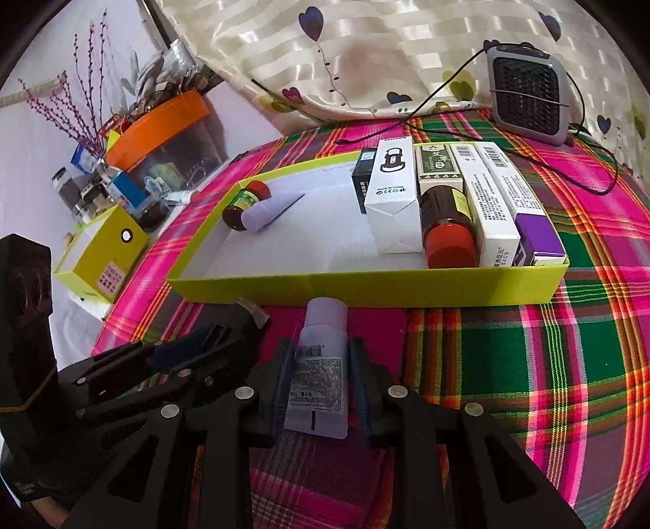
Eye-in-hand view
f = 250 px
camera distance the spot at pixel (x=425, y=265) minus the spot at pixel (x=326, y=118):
-25.1 cm
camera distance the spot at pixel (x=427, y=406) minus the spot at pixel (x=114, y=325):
-17.9 cm
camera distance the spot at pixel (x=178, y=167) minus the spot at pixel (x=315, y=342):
32.6 cm
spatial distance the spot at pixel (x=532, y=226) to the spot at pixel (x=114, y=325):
42.8 cm
